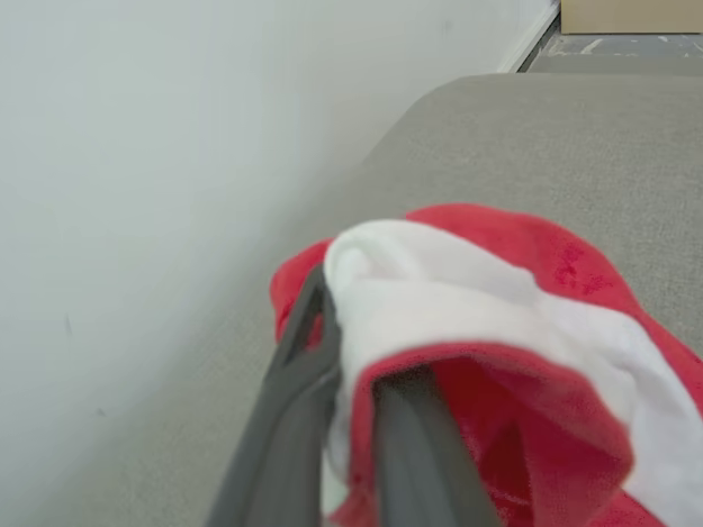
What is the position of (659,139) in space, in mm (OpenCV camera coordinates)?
(246, -98, 437)

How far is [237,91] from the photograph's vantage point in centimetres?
47.8

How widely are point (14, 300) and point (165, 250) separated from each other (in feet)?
0.40

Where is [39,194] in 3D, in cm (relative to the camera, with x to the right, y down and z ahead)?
(-21.7, -4.7, 37.2)

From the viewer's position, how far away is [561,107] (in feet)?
1.72

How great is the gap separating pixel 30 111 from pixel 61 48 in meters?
0.05

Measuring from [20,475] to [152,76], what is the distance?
0.32 meters

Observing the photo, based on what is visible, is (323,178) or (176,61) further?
(323,178)

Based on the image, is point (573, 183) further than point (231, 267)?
No

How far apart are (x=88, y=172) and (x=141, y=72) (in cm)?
8.6

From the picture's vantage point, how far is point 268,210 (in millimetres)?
547

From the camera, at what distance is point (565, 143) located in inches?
18.45

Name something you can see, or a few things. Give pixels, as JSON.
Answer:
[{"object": "garment", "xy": [582, 390]}]

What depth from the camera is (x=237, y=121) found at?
48.7 centimetres

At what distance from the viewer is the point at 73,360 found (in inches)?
16.89

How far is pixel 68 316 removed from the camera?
41.5 cm

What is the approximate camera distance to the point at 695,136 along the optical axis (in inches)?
16.96

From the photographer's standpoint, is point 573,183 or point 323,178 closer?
point 573,183
